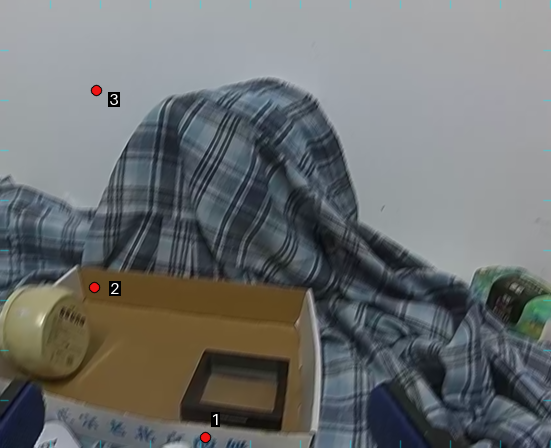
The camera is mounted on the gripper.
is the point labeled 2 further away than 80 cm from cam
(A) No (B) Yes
(A) No
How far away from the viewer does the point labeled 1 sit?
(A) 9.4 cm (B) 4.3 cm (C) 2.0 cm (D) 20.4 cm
(D) 20.4 cm
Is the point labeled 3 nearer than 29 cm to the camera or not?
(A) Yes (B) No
(B) No
